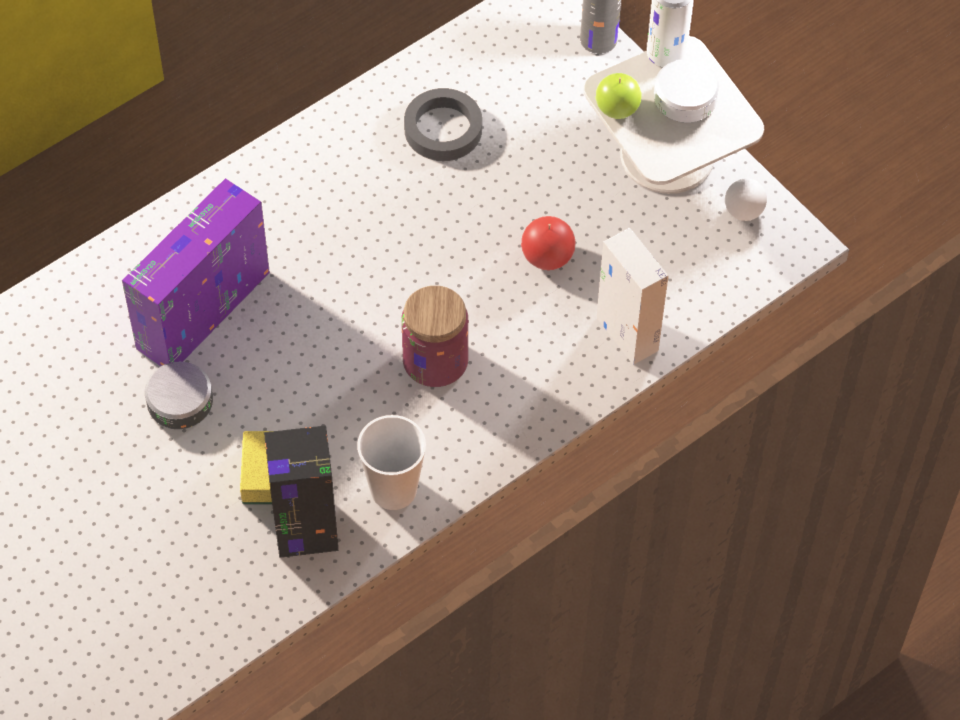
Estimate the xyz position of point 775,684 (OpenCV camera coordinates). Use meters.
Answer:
(0.424, 0.466, 3.556)

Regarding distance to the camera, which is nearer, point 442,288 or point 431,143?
point 442,288

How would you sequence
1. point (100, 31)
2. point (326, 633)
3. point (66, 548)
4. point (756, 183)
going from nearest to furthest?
point (66, 548), point (756, 183), point (326, 633), point (100, 31)

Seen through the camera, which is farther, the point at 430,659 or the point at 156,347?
the point at 156,347

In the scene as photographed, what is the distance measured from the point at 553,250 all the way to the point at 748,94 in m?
1.374

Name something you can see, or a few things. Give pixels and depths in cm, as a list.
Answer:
- box (301, 491): 293.2 cm
- ball (745, 199): 329.6 cm

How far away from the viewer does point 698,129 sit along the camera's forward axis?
328.3 centimetres

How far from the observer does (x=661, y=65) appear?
332.9 cm

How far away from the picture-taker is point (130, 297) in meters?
3.107

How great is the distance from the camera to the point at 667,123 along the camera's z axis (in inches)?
129.44

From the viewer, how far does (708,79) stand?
3283 millimetres

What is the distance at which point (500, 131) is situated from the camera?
3415 millimetres

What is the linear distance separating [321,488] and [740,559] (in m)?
0.522

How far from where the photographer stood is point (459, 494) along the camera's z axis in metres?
3.118

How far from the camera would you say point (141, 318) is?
3134mm

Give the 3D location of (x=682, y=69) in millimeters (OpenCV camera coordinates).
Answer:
(269, -386, 3291)

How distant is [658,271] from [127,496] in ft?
2.373

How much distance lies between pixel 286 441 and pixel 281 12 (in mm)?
1838
